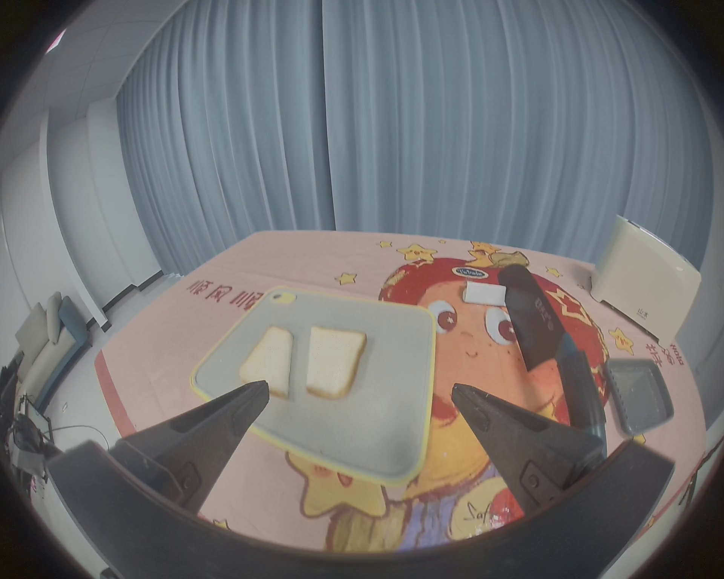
The depth offset of the spot at (201, 164) relative to the spot at (282, 279) is 68.8 cm.
A straight line from the spot at (246, 279) to the spot at (444, 389) would be 37.6 cm long.
Between the spot at (316, 446) and the spot at (246, 279), the nearer to the camera turns out to be the spot at (316, 446).
The depth of the spot at (284, 344) is 20.7 cm.
The spot at (444, 389) is at a depth of 16.5 cm.
